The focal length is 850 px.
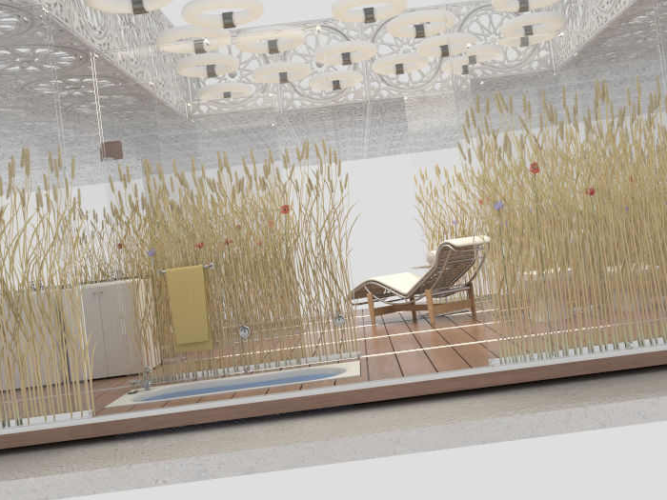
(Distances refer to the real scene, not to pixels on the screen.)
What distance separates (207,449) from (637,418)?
238 cm

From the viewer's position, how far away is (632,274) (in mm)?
5246

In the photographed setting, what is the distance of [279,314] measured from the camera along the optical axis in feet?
21.5

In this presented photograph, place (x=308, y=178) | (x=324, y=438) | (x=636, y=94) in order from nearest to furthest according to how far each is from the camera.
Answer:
(x=324, y=438) < (x=636, y=94) < (x=308, y=178)

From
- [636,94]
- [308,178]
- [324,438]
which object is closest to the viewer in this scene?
[324,438]

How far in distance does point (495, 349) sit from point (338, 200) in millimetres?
1890

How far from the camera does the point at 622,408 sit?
4.58 metres

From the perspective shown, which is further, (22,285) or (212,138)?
(212,138)

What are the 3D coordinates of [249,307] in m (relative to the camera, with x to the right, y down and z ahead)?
(-0.65, 0.44, 6.57)

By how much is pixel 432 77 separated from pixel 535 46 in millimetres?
6406

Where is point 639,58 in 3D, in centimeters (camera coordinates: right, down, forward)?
(194, -121, 524)

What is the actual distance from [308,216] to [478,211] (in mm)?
1693

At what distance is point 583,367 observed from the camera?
5277 mm

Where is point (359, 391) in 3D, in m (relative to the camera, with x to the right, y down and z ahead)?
(0.17, 0.89, 5.32)

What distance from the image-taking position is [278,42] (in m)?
6.55

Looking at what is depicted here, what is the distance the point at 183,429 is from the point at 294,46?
3003 millimetres

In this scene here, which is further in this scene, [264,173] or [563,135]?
[264,173]

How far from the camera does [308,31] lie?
655cm

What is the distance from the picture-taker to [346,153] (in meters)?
17.5

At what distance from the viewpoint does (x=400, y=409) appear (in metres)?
5.20

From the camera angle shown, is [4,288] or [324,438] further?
[4,288]

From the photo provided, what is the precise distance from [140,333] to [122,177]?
1.21 meters

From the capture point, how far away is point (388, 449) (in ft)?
15.2
